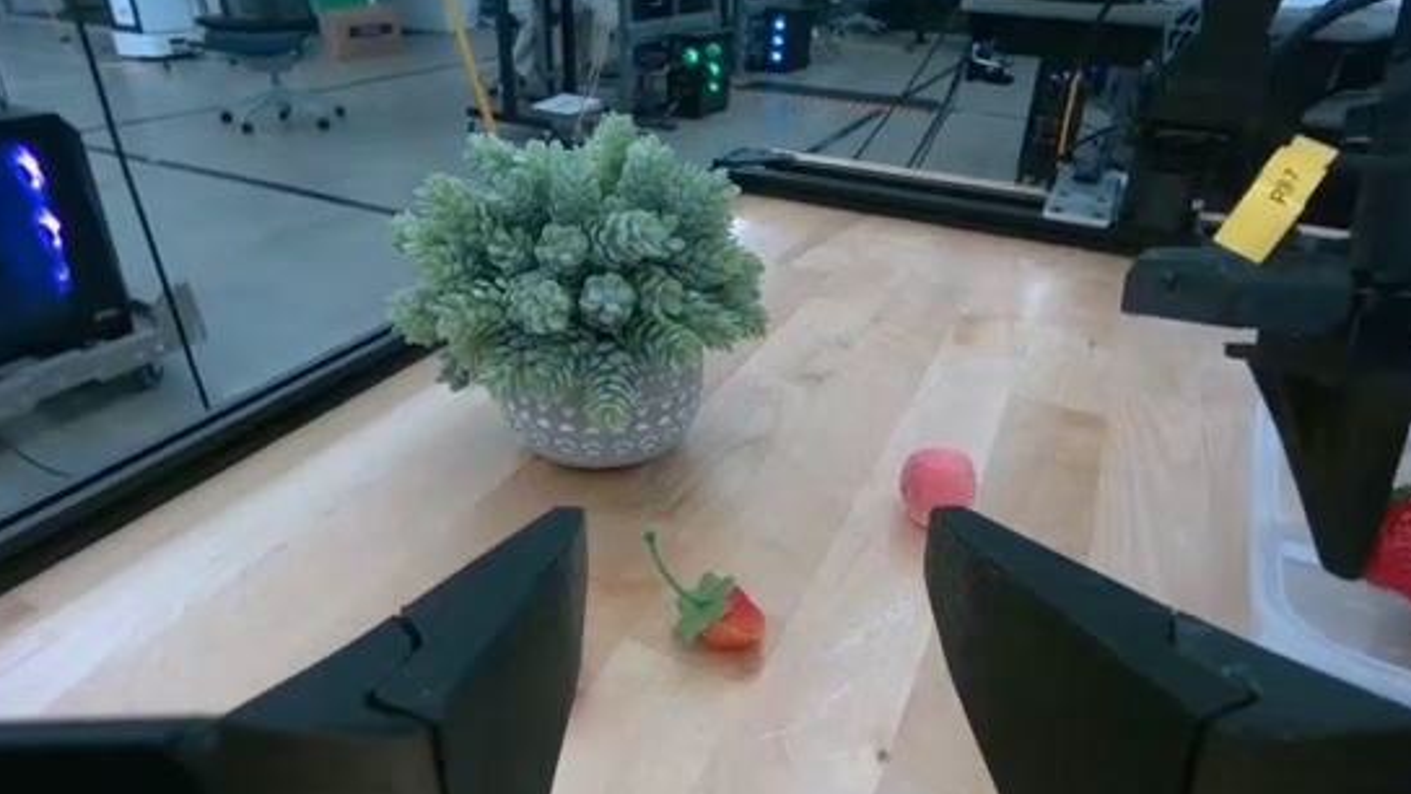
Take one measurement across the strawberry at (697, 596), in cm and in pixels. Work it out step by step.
Real size ≈ 2.3 cm
Endpoints: (676, 634), (711, 573)
Apparent size = √((711 - 676)² + (634 - 573)²) = 70 px
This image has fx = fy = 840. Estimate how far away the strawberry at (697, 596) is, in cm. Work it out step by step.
Distance = focal length × real size / apparent size = 840 × 2.3 / 70 = 27.6 cm
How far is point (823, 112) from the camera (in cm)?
394.5
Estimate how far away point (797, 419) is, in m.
0.421
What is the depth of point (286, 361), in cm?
207.6
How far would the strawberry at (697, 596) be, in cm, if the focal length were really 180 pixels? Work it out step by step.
Distance = focal length × real size / apparent size = 180 × 2.3 / 70 = 5.9 cm
